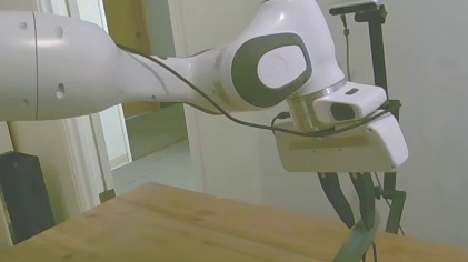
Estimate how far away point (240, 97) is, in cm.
51.8
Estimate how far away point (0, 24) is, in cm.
39.6
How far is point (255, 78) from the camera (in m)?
0.50
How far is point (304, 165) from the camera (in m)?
0.66
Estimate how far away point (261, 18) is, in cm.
54.4
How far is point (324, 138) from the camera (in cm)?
60.9
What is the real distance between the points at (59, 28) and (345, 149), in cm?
38.6
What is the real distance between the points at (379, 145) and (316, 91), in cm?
10.4
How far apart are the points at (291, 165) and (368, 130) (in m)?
0.16
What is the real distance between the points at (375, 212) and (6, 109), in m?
0.49
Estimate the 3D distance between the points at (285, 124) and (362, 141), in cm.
13.1
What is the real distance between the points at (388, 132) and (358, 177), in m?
0.09
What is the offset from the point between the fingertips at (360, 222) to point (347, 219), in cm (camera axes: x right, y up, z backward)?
-1.7, 0.3, -1.0
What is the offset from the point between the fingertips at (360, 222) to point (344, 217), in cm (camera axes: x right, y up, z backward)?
-2.3, 0.7, -0.6
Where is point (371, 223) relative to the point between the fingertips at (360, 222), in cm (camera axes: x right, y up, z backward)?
0.7, 0.4, 2.6
